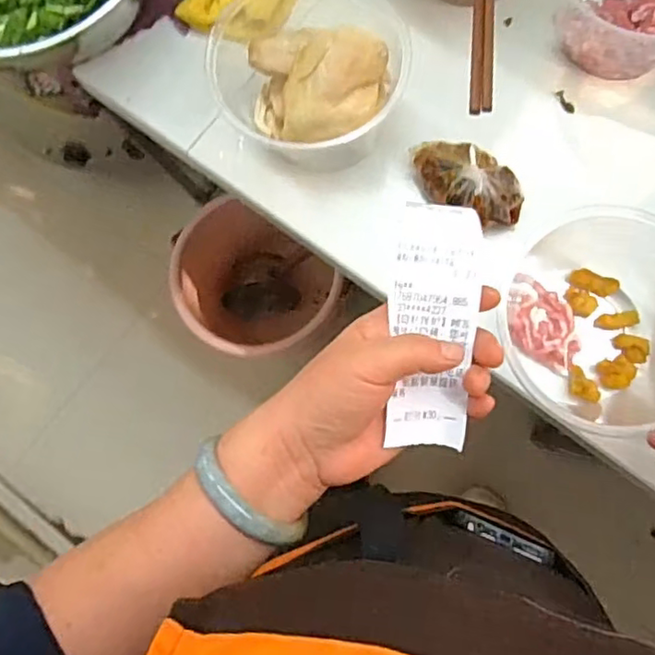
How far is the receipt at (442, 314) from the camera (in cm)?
36.2
